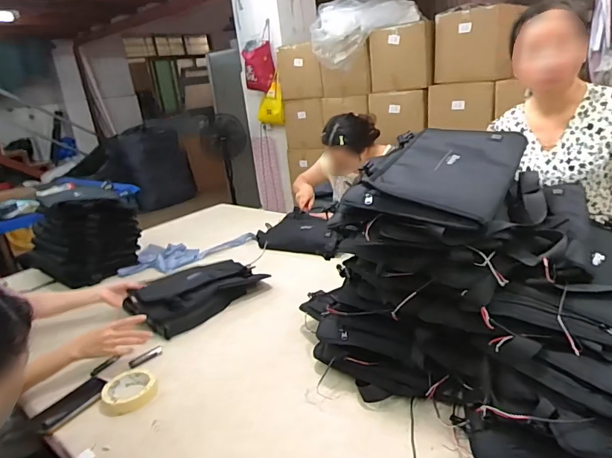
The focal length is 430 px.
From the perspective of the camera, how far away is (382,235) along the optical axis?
2.363 ft

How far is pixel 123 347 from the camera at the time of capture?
3.010 feet

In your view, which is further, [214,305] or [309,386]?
[214,305]

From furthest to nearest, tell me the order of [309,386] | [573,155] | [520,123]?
[520,123]
[573,155]
[309,386]

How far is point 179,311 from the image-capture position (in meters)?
1.068

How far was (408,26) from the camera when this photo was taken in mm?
2522

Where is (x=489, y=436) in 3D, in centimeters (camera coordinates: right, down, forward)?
(26.5, 29.9, 61.5)

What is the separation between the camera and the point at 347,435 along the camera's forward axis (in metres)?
0.718

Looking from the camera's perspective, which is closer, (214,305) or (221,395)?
(221,395)

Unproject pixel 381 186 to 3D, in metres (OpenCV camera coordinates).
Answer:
(0.127, -0.072, 0.717)

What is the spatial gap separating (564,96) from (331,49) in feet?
6.231

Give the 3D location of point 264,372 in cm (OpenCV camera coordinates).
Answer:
(-7.8, 27.1, 80.3)

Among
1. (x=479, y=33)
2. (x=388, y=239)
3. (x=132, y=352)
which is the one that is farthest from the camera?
(x=479, y=33)

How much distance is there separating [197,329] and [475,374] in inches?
25.68

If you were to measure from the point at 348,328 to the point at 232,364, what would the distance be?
0.234 metres

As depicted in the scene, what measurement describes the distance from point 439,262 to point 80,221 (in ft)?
3.511

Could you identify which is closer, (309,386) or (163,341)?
(309,386)

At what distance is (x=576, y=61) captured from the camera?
1008mm

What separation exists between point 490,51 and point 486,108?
29.7cm

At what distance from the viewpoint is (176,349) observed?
96.3 cm

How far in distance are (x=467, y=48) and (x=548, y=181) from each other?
5.238 feet

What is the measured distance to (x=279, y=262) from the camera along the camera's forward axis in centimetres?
130.4

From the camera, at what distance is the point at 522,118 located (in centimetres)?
120.3
